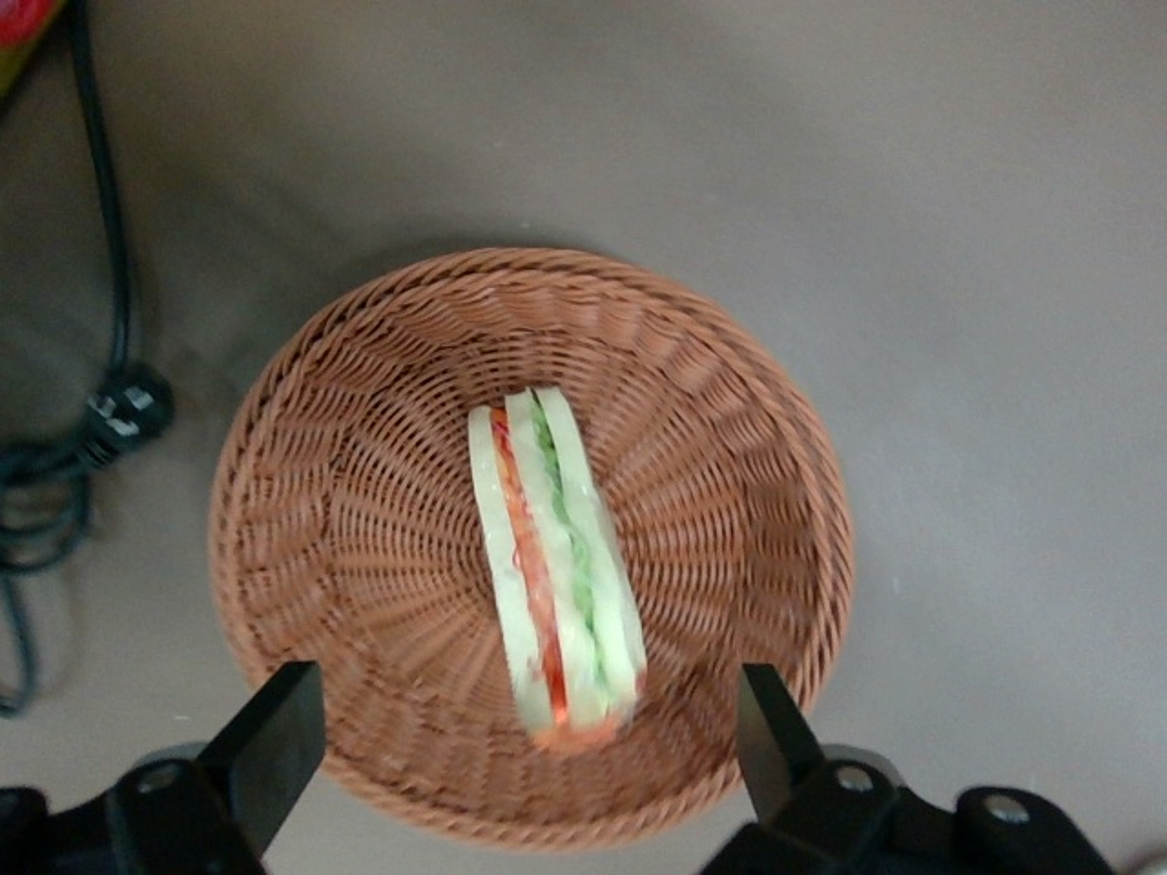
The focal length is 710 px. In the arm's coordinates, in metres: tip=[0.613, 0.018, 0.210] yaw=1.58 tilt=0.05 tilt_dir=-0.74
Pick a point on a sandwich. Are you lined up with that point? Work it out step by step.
Sandwich: at (553, 567)
Where the gripper would land: (567, 511)
Error right in the image ≈ -0.005 m
Error up in the image ≈ -0.018 m
Image right, in the arm's axes = (cos(yaw), sin(yaw)) = (cos(1.58), sin(1.58)) = (-0.009, 1.000)
Image up, in the arm's axes = (-sin(yaw), cos(yaw)) = (-1.000, -0.009)
Move = error right × image right + error up × image up = -0.005 × (-0.009, 1.000) + (-0.018) × (-1.000, -0.009) = (0.018, -0.005) m
New position = tip + move = (0.613, 0.018) + (0.018, -0.005) = (0.631, 0.013) m
Length of the move = √(0.018² + (-0.005)²) = 0.019 m
Lined up (within 0.02 m)? 0.019 < 0.02, so yes
